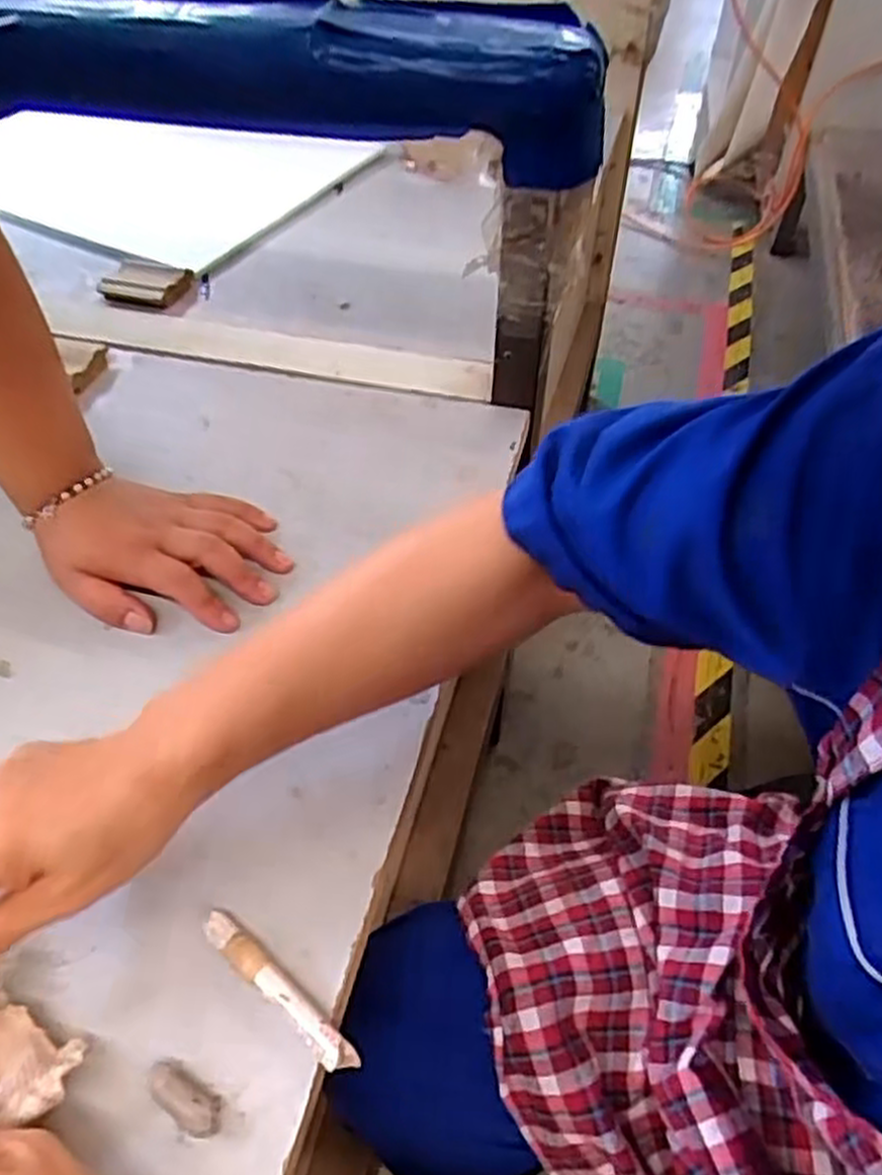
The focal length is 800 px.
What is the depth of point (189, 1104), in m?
0.318
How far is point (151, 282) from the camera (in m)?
0.768
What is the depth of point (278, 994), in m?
0.346
